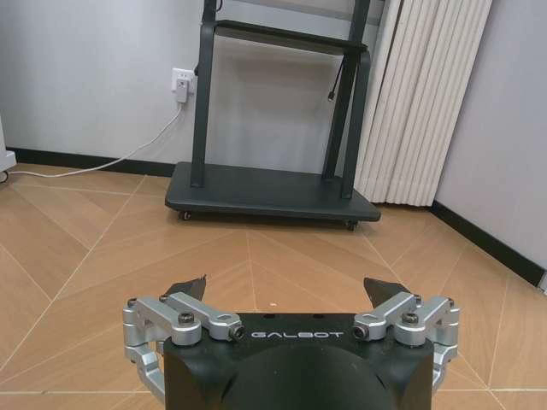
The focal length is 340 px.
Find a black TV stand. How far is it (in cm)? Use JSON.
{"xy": [203, 187], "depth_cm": 111.3}
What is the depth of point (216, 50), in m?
1.261
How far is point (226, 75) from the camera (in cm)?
130.3
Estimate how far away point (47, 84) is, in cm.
124.7
